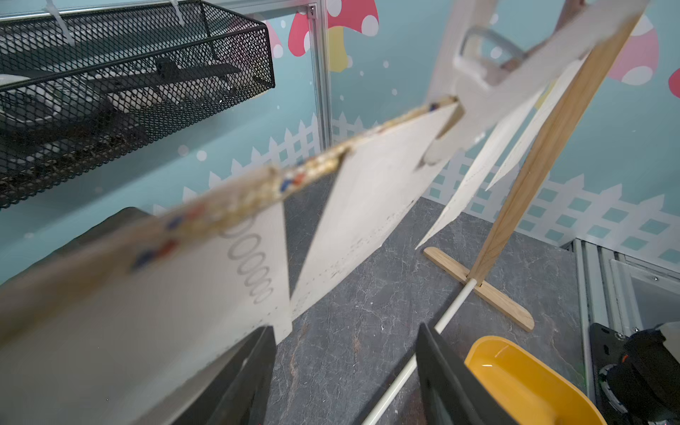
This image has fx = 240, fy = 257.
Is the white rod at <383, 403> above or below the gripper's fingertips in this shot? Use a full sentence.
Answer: In the shot, the white rod at <383, 403> is below the gripper's fingertips.
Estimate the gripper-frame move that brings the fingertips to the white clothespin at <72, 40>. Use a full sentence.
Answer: The hand-frame displacement from the fingertips to the white clothespin at <72, 40> is 0.319 m left, 0.125 m up and 0.269 m forward.
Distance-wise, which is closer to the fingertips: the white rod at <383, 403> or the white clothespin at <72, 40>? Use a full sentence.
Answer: From the fingertips, the nearer of the white rod at <383, 403> and the white clothespin at <72, 40> is the white rod.
